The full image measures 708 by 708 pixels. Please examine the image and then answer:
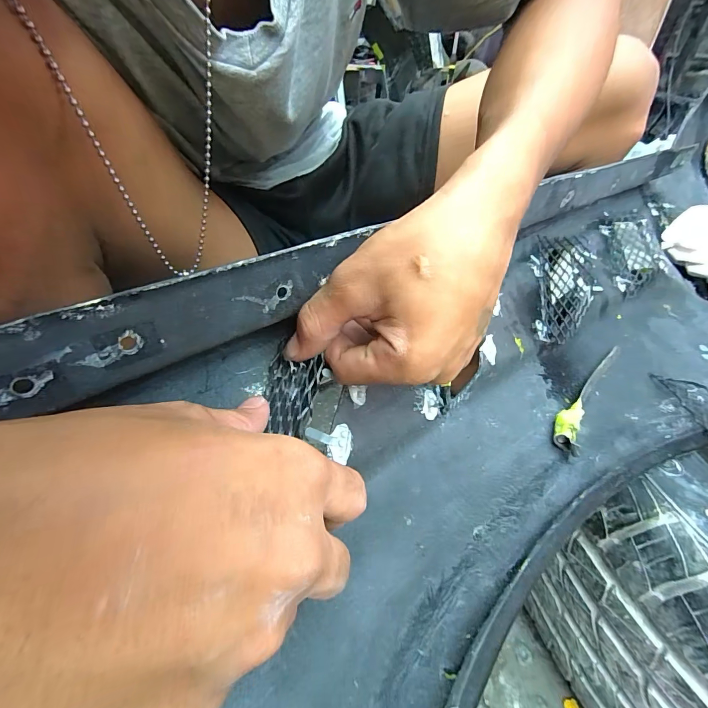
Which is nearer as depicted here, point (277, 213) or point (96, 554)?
point (96, 554)

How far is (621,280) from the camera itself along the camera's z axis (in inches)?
14.56

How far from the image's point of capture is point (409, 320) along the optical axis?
160 millimetres

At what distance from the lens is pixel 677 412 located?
285 mm

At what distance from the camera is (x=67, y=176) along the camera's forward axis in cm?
14.1

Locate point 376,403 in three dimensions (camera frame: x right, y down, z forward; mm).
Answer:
(14, 31, 221)

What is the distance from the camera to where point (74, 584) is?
0.074m

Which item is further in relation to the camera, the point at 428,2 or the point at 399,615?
the point at 428,2

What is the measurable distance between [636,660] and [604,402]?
0.593 ft

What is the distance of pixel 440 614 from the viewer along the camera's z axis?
0.569 feet

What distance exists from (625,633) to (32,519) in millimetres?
356

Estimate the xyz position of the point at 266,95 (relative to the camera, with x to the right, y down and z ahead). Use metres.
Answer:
(-0.050, -0.147, 0.201)

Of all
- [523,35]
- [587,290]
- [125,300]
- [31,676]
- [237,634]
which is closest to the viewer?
[31,676]

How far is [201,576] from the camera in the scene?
8.7 cm

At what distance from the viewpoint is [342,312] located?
0.178 meters

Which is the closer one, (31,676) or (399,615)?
(31,676)

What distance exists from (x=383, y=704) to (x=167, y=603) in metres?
0.124

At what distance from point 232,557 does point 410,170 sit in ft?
1.483

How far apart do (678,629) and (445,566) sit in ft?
0.537

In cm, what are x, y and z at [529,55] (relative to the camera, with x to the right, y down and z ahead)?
(10.3, -17.5, 20.7)

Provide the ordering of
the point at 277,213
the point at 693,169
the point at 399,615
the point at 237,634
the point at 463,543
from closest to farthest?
the point at 237,634 < the point at 399,615 < the point at 463,543 < the point at 277,213 < the point at 693,169

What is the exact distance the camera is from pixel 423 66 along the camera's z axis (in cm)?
138.0

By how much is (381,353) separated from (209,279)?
86 mm
